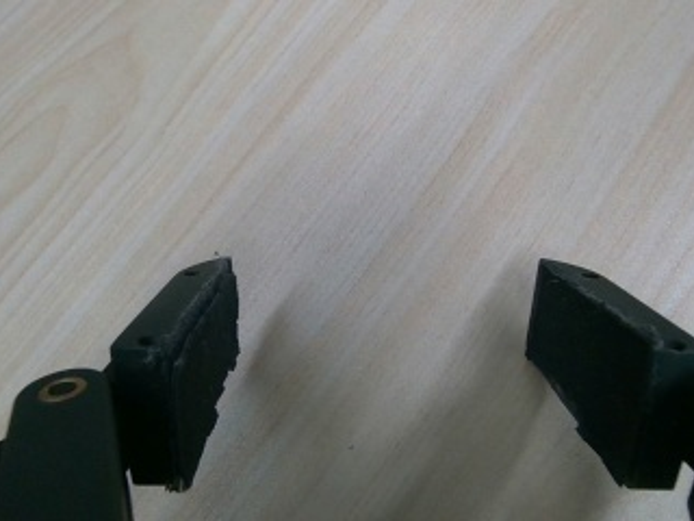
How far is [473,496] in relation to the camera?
10.0 cm

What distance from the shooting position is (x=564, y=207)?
4.62 inches

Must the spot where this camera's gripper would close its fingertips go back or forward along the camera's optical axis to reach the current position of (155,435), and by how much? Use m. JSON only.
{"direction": "back", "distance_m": 0.046}

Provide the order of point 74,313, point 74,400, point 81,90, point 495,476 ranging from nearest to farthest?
point 74,400, point 495,476, point 74,313, point 81,90

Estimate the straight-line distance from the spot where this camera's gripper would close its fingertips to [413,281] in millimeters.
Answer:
8

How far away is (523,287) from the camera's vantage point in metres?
0.11

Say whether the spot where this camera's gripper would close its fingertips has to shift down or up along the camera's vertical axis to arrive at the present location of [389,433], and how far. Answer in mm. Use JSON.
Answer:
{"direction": "down", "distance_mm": 31}

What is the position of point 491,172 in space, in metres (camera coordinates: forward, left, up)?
(0.122, -0.037, 0.023)

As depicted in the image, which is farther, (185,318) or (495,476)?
(495,476)

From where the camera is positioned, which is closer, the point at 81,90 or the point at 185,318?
the point at 185,318

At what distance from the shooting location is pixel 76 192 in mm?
132

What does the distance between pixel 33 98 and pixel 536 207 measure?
0.499ft

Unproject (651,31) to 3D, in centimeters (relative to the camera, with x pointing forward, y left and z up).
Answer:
(13.0, -8.4, 6.3)

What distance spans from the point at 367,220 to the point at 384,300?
2.1cm

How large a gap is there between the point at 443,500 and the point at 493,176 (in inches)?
3.06

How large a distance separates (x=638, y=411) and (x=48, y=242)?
0.14 metres

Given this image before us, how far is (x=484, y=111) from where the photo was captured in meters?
0.13

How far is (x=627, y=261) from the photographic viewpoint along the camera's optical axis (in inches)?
4.40

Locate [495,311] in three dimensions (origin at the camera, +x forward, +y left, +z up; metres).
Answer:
(0.111, -0.035, -0.012)

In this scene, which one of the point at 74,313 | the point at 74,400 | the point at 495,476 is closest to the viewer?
the point at 74,400

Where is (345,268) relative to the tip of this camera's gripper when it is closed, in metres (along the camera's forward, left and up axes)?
(0.005, 0.009, 0.006)

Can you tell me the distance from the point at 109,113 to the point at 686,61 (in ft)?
0.53

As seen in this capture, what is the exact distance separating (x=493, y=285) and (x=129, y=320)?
3.60 inches

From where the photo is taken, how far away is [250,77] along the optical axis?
0.455 feet

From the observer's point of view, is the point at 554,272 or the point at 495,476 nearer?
the point at 554,272

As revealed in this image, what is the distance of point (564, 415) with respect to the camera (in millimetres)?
104

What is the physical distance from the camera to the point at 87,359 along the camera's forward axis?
0.12m
